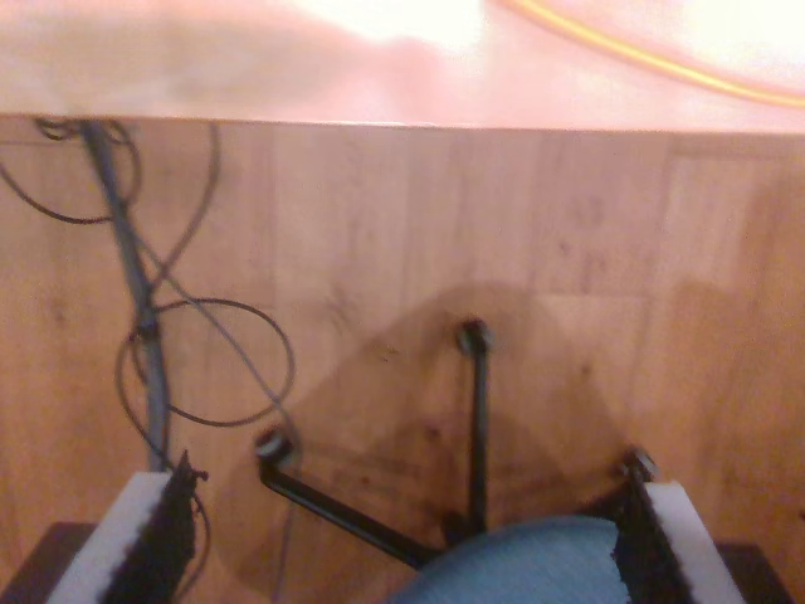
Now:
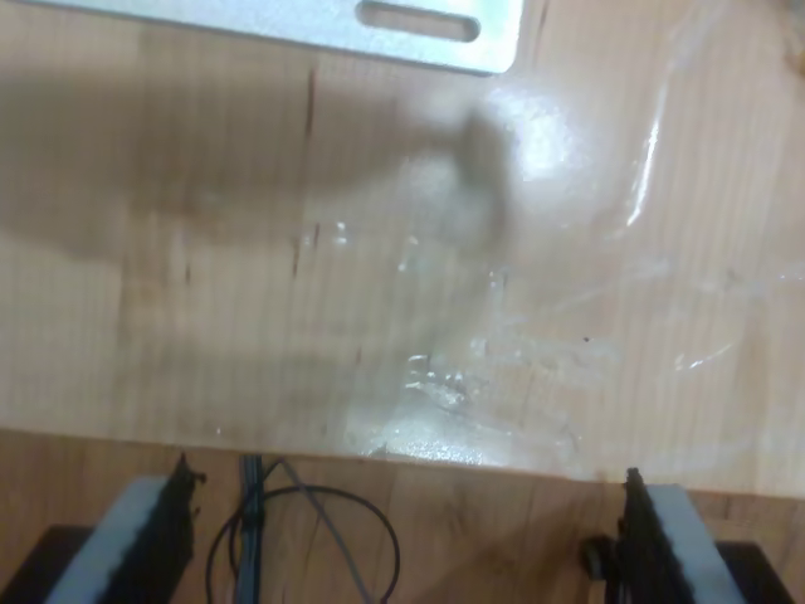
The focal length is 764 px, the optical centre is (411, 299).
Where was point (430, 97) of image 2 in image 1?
out of view
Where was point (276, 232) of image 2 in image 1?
out of view
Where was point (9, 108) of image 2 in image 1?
out of view
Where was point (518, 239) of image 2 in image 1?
out of view
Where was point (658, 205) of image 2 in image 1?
out of view
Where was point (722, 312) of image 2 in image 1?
out of view
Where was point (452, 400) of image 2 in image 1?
out of view
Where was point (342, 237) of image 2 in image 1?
out of view
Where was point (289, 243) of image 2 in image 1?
out of view
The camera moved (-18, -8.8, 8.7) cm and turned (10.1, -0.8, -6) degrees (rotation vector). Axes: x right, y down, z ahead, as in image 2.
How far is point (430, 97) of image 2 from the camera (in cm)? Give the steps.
Match in image 1: out of view, so can't triangulate
Estimated depth ≈ 20.0 cm
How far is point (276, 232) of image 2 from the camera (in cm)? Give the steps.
Match in image 1: out of view, so can't triangulate
Estimated depth ≈ 20.2 cm
